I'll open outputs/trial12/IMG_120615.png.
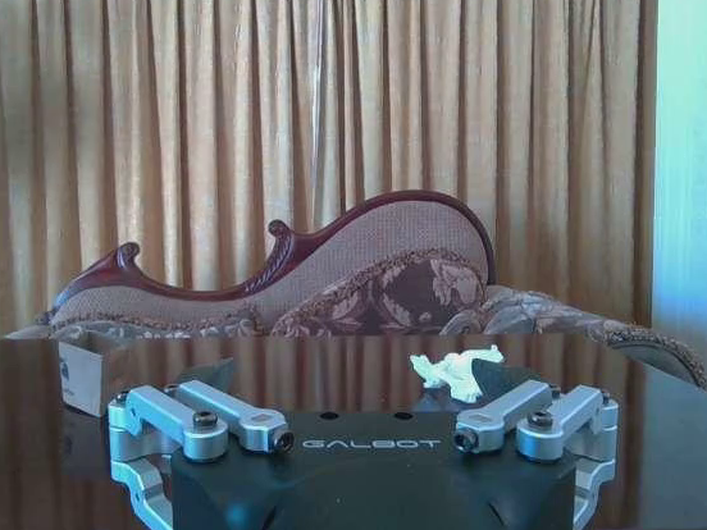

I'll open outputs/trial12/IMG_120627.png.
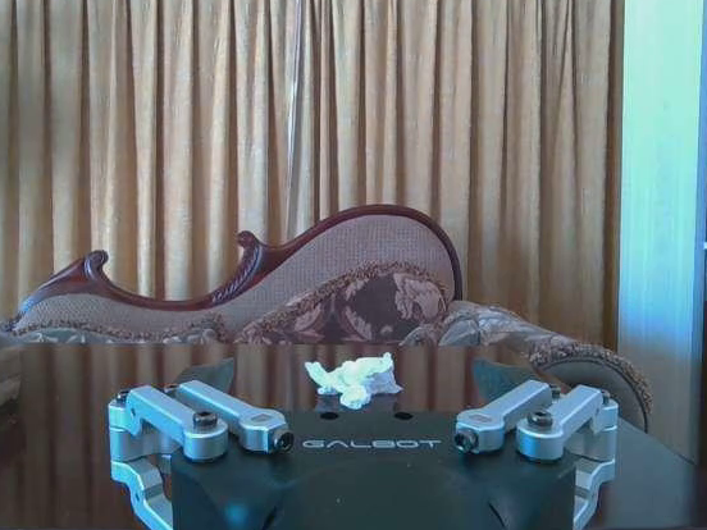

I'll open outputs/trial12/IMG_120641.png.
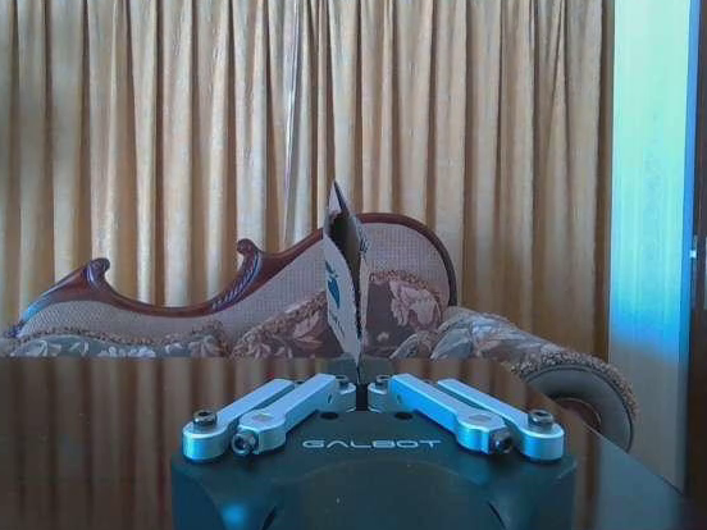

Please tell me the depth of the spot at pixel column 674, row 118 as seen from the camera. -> Maybe 176 cm.
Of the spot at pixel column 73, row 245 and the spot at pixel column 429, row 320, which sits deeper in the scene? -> The spot at pixel column 73, row 245 is more distant.
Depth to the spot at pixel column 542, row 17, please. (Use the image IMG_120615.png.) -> Approximately 241 cm.
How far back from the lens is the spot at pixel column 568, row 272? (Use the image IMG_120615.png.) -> Around 246 cm.
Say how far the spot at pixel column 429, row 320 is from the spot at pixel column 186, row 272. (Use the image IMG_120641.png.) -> Close to 127 cm.
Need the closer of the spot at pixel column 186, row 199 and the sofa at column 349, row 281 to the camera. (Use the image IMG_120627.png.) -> The sofa at column 349, row 281, by the look of it.
